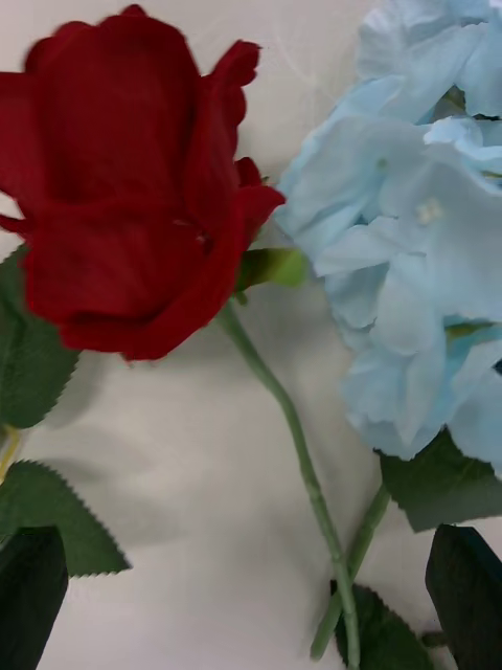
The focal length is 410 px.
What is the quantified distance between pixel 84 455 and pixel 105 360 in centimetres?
3.9

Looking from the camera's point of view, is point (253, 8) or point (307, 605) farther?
point (307, 605)

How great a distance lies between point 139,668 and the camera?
0.579 feet

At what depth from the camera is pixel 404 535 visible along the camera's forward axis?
0.580 ft

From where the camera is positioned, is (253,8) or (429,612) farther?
(429,612)

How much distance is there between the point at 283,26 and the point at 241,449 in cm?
15.7

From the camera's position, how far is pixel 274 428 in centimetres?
16.5

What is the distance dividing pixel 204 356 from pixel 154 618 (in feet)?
0.381

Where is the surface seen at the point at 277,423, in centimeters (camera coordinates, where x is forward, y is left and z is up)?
(16.5, -1.2, -3.5)

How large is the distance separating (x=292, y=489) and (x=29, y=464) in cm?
10.1

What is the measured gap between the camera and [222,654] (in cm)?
17.9

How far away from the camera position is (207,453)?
16.4 cm

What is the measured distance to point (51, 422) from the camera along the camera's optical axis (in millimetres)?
158

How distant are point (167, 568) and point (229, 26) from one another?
0.210m

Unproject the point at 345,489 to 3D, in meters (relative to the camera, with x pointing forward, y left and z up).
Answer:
(0.171, -0.041, -0.065)

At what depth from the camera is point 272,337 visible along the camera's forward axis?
0.159 m

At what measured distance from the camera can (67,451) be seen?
0.524 feet

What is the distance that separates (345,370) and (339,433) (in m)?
0.027

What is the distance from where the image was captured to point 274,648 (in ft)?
0.591

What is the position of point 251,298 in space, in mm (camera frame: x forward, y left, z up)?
(157, -1, 14)

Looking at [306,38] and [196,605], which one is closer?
[306,38]
